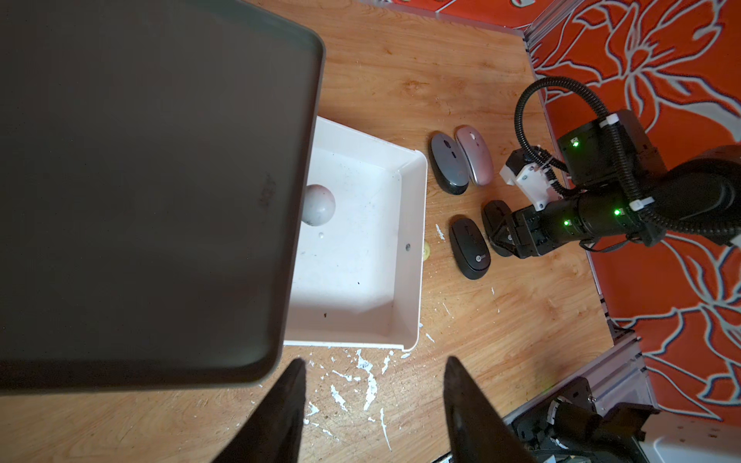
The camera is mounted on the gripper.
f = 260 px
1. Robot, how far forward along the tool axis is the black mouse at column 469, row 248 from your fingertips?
0.307 meters
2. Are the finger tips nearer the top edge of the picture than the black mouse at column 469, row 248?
no
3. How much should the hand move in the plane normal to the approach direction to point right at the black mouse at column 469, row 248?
0.160 meters right / 0.140 meters down
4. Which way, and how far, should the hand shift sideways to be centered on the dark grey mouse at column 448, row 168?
0.129 meters right
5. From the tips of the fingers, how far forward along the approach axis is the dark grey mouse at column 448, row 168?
0.378 meters
